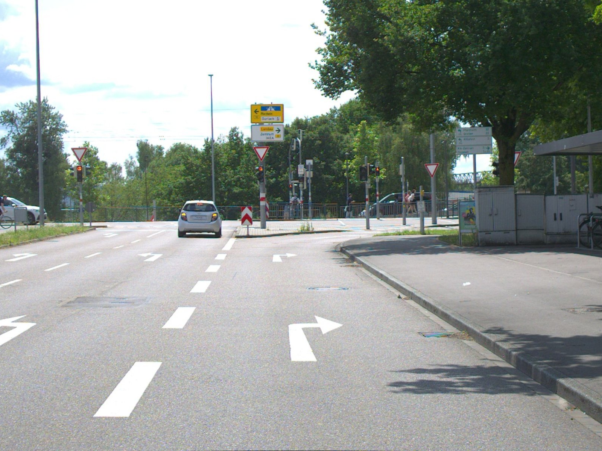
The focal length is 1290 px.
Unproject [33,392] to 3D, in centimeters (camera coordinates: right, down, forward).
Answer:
(-209, 130, 1005)

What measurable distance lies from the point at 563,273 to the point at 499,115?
15980mm

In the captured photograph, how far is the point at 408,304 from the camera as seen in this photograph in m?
18.9

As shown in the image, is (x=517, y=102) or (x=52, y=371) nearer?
(x=52, y=371)

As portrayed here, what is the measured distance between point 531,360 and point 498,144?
81.2 ft

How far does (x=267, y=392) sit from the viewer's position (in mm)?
10354

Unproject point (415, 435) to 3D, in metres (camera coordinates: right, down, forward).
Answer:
(0.74, 1.36, 8.41)

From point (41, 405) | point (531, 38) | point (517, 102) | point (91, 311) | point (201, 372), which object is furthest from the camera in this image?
point (517, 102)

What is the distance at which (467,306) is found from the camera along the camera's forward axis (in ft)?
57.0

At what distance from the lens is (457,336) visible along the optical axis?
14.7 m

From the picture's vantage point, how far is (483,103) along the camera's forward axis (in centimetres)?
3738

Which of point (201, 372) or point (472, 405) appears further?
point (201, 372)

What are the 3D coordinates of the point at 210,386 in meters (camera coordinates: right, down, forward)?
(-0.75, 1.32, 10.65)

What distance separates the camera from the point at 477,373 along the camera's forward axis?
1155 centimetres

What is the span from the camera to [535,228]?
35.0 metres

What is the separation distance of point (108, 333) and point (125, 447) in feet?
22.8

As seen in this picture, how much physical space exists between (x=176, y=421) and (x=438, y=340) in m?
5.91

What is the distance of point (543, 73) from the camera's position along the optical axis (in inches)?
1383

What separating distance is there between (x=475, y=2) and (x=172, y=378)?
2657cm

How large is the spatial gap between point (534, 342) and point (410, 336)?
1973 mm

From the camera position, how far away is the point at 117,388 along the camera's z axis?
1046cm

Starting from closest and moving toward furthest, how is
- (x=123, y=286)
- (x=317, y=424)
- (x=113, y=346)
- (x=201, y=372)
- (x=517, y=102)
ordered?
(x=317, y=424), (x=201, y=372), (x=113, y=346), (x=123, y=286), (x=517, y=102)

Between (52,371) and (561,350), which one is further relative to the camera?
(561,350)
